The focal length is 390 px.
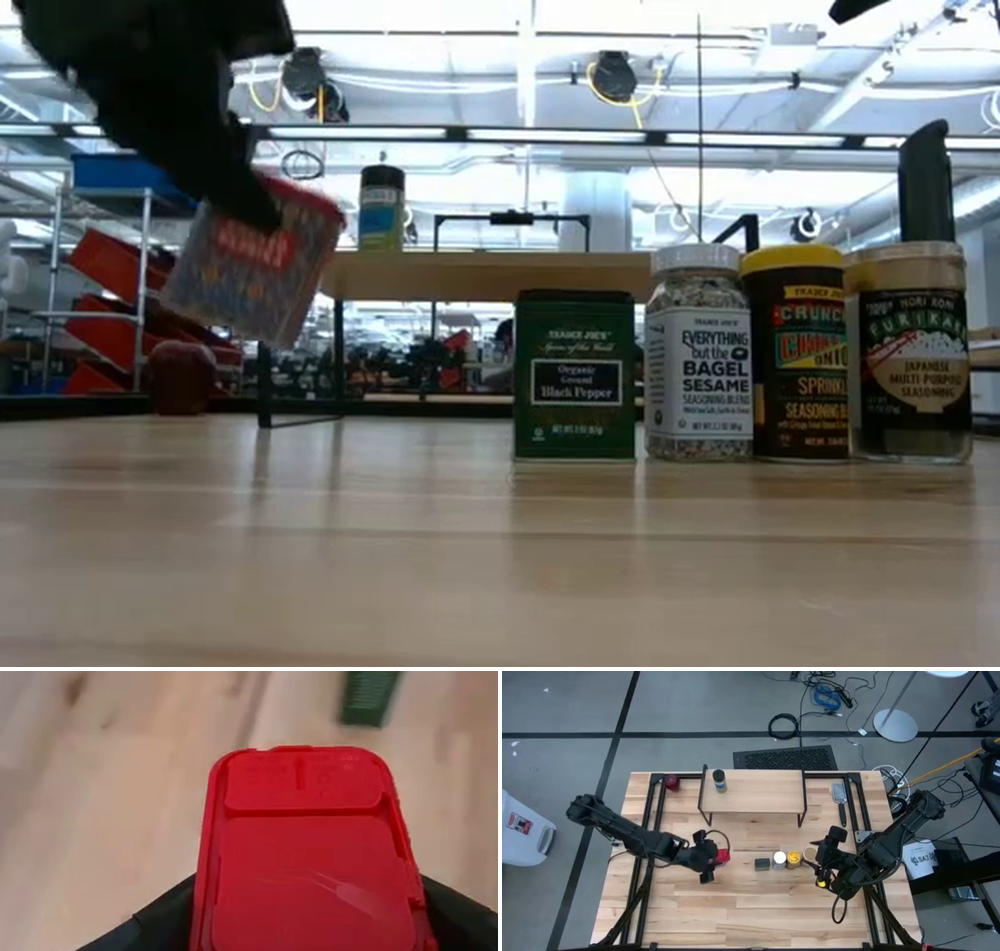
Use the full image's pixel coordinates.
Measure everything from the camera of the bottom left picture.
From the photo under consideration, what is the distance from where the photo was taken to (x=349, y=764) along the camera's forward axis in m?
0.099

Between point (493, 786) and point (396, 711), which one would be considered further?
point (396, 711)

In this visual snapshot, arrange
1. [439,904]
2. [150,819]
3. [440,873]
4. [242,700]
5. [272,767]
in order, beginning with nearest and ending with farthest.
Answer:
[439,904], [272,767], [440,873], [150,819], [242,700]

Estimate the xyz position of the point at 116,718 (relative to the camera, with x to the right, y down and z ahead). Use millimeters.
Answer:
(-93, -65, 277)

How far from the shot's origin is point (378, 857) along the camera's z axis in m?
0.083

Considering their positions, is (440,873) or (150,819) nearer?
(440,873)

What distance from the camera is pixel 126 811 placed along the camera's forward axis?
0.251 metres

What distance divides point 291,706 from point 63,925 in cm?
19.8

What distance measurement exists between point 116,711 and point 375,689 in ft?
0.576

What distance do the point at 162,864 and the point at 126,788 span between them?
0.058 m

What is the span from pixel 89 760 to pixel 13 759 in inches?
2.18

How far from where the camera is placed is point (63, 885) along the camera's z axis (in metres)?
0.237

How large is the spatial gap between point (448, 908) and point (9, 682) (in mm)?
335

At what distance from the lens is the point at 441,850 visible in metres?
0.223

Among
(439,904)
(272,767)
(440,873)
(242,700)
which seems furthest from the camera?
(242,700)

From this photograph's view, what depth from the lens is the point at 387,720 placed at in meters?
0.257

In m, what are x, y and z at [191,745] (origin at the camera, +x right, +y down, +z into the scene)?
(-0.038, -0.044, 0.264)

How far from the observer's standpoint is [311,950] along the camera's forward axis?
0.235 ft

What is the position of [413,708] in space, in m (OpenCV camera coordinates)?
(0.109, -0.069, 0.259)

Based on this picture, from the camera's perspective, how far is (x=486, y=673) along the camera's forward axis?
26.3 cm

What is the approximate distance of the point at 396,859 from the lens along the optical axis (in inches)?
3.22

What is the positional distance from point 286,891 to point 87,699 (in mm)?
260

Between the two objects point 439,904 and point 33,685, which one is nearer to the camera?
point 439,904
